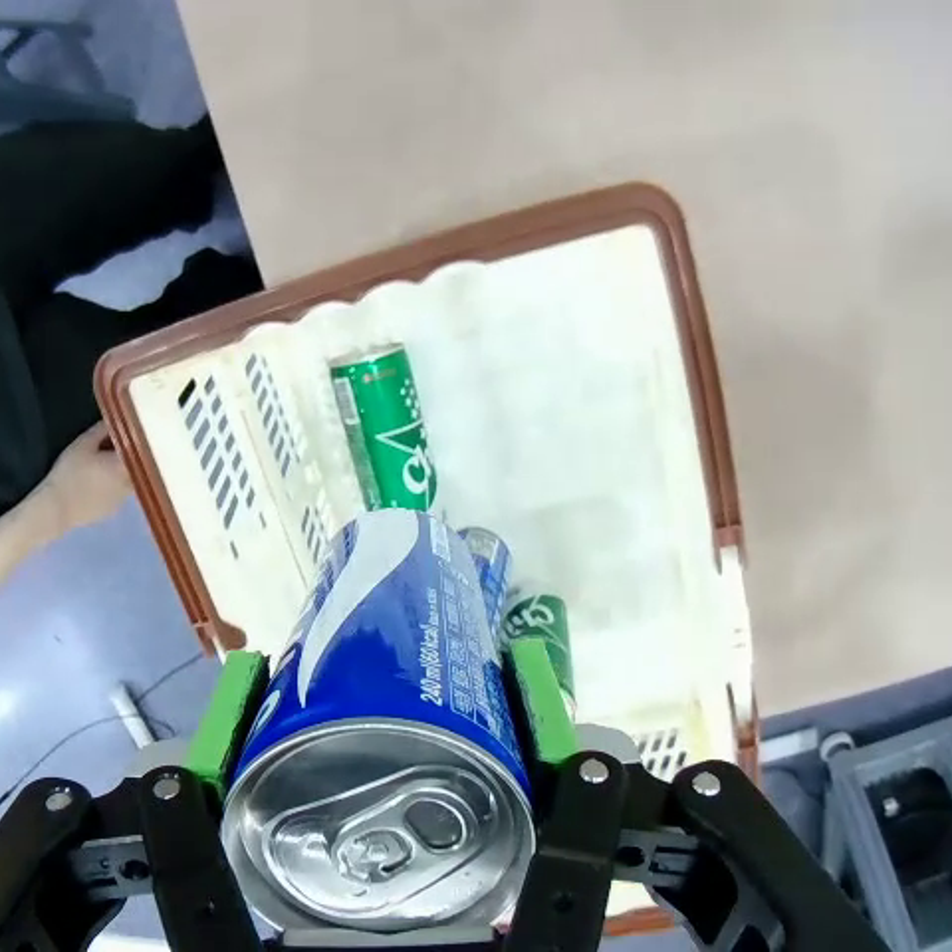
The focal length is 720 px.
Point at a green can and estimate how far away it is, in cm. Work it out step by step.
Position in the image: (385, 425)
Opposite edges: (350, 443), (423, 425)
Size in the image = sqrt((423 - 350)^2 + (443 - 425)^2) = 75 px
Actual size ≈ 4.7 cm
Depth = focal length * actual size / size in the image = 720 * 4.7 / 75 = 45.1 cm
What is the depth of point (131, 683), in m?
1.84
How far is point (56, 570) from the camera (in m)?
1.76
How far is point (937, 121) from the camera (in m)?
0.33
